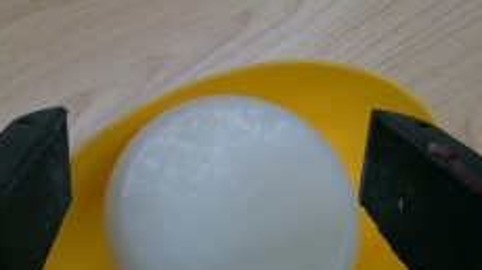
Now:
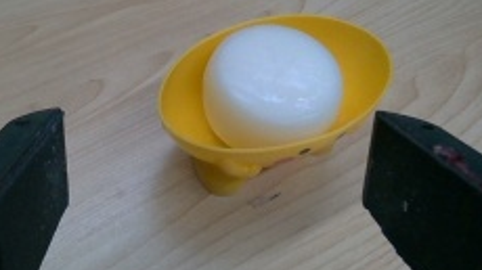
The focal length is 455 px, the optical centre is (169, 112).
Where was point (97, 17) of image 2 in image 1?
out of view
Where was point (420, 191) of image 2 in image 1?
on the gripper
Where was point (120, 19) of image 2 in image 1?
[18, 37]
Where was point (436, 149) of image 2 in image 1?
on the gripper
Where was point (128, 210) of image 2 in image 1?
out of view
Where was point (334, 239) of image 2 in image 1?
out of view
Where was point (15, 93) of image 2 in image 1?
out of view
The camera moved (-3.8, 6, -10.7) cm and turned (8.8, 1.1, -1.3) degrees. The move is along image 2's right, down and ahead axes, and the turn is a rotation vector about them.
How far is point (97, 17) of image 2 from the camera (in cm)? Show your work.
Match in image 1: out of view, so can't triangulate
Estimated depth ≈ 31.1 cm
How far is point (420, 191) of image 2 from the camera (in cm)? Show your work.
Match in image 1: it moves with the camera, so can't triangulate
Estimated depth ≈ 8.1 cm
